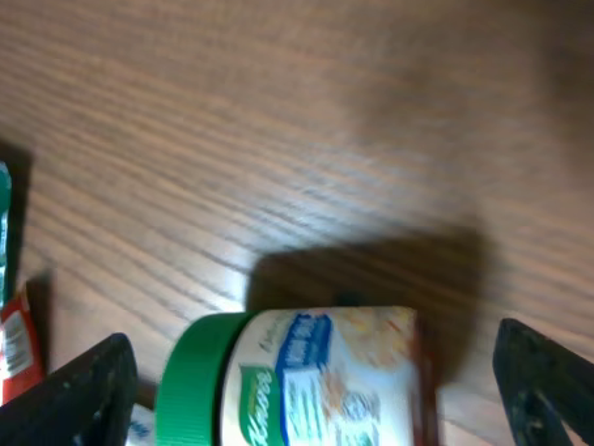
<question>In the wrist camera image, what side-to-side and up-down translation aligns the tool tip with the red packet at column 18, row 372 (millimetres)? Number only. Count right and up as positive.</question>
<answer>-150, -98</answer>
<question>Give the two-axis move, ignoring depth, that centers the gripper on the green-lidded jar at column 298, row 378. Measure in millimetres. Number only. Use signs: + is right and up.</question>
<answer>-2, -27</answer>
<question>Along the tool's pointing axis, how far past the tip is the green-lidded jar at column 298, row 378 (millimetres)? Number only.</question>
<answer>22</answer>
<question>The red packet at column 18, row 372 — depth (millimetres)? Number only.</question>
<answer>220</answer>
